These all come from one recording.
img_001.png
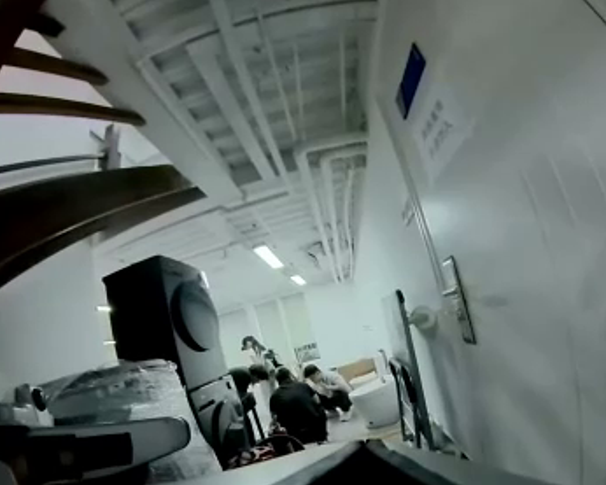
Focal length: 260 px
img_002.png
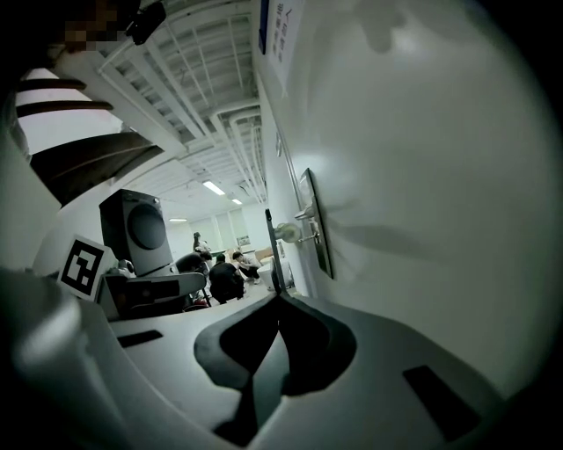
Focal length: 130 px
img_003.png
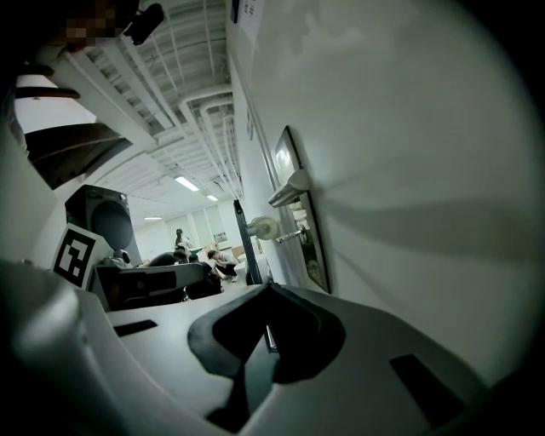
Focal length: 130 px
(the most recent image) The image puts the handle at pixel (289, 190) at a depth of 0.13 metres.
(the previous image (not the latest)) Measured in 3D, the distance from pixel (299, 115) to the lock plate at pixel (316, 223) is 0.30 metres.
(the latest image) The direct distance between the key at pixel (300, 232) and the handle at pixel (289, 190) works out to 0.15 metres.
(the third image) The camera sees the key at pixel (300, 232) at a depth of 0.26 metres.
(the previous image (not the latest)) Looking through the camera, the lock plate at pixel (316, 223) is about 0.38 metres away.
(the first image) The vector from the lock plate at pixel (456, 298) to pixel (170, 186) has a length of 1.80 metres.
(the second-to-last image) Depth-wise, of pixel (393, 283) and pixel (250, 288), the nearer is pixel (393, 283).
